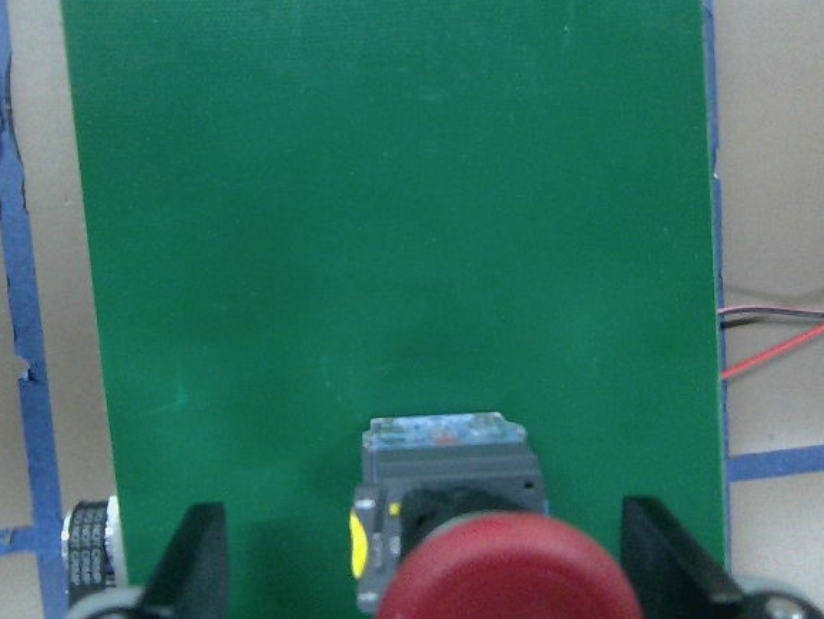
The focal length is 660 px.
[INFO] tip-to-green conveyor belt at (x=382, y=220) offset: left by 0.9 centimetres, then up by 7.1 centimetres, then forward by 0.4 centimetres
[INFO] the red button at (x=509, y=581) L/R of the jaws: right
